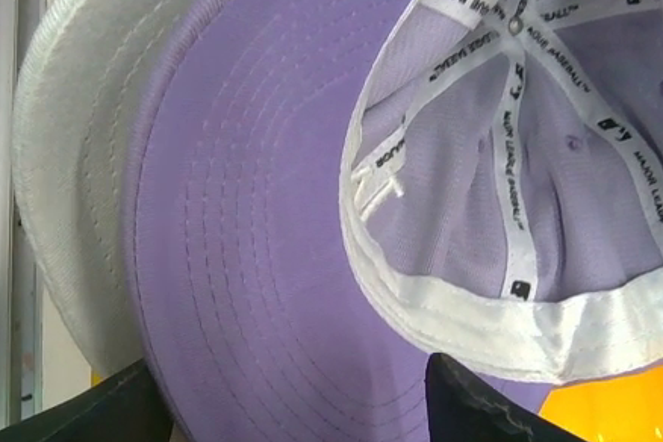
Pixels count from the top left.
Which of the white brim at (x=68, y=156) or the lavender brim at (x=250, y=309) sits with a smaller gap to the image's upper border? the white brim
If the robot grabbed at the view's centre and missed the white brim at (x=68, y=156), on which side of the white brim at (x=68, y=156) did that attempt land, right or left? right
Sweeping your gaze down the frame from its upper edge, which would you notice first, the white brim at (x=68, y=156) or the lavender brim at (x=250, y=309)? the white brim
